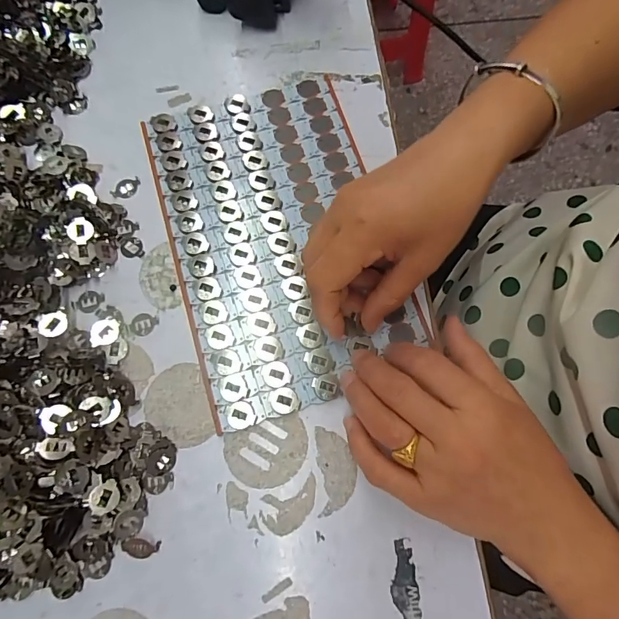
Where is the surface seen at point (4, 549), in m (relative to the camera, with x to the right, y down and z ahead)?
(-0.173, 0.136, 0.237)

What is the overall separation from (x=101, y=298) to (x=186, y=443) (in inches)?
4.76

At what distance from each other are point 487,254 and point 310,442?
0.234m

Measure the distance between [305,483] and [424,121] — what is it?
1226mm

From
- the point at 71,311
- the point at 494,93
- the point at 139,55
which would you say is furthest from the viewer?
the point at 139,55

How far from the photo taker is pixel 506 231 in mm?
386

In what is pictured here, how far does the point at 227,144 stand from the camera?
13.06 inches

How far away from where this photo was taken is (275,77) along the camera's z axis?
1.155 ft

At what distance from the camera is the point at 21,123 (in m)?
0.331

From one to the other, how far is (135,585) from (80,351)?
149 millimetres

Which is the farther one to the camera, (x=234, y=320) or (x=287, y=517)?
(x=234, y=320)

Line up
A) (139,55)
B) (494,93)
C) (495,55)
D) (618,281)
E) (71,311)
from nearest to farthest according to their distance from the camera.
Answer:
(618,281)
(494,93)
(71,311)
(139,55)
(495,55)

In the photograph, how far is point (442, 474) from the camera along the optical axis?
0.221 m

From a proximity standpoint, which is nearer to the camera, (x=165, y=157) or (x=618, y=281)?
(x=618, y=281)

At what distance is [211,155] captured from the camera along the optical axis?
325mm

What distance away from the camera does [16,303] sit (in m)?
0.275

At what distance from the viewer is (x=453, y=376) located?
0.773ft

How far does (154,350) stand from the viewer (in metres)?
0.292

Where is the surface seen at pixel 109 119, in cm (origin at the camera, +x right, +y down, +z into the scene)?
(-16.4, -15.6, 34.3)

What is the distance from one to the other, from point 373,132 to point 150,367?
24.8 centimetres

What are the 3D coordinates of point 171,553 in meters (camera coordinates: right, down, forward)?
(-0.085, 0.150, 0.257)

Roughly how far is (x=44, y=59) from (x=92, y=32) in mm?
52

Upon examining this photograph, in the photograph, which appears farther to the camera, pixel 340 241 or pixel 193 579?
pixel 193 579
